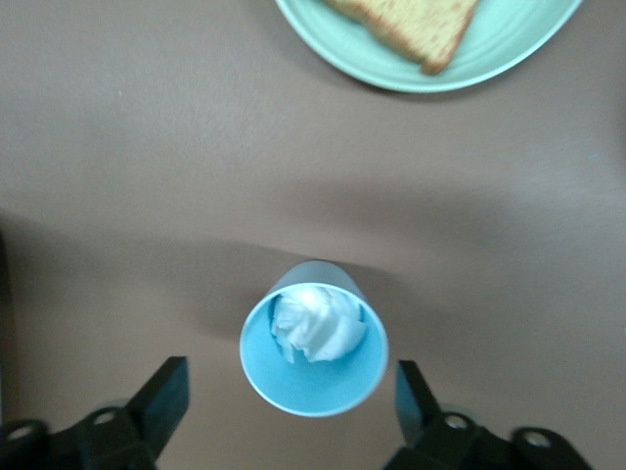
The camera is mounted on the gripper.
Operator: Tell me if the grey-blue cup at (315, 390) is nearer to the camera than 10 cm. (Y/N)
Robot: N.
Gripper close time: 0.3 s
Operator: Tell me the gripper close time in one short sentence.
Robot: The gripper close time is 0.3 s.
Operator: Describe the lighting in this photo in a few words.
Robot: Dim and uneven, with soft shadows.
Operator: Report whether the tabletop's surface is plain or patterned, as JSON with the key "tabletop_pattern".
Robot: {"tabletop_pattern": "plain"}
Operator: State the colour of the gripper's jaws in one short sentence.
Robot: The gripper's jaws are black.
